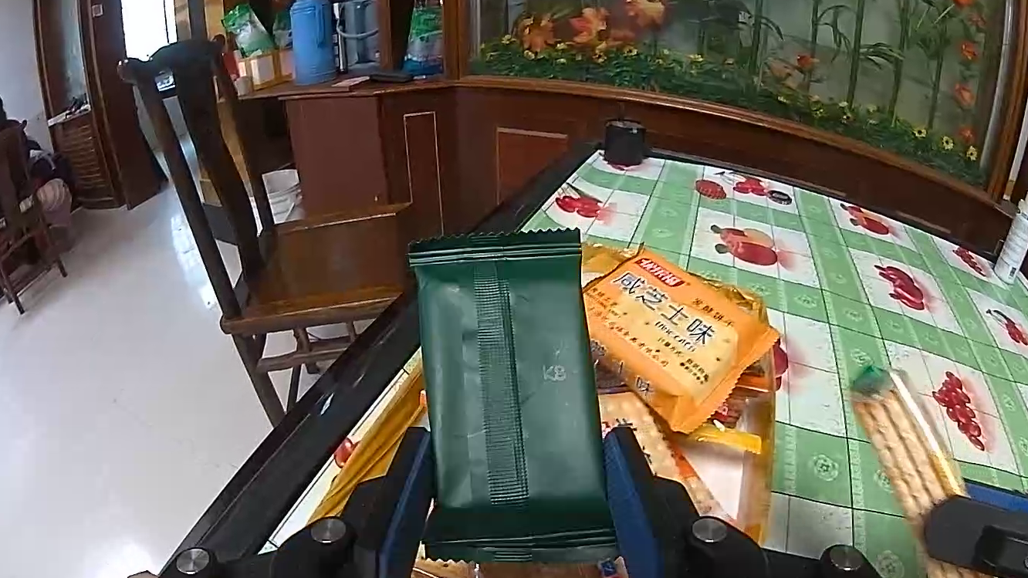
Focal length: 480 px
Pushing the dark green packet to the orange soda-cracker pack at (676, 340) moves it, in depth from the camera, farther
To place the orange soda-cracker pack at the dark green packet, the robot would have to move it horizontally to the left in the image.
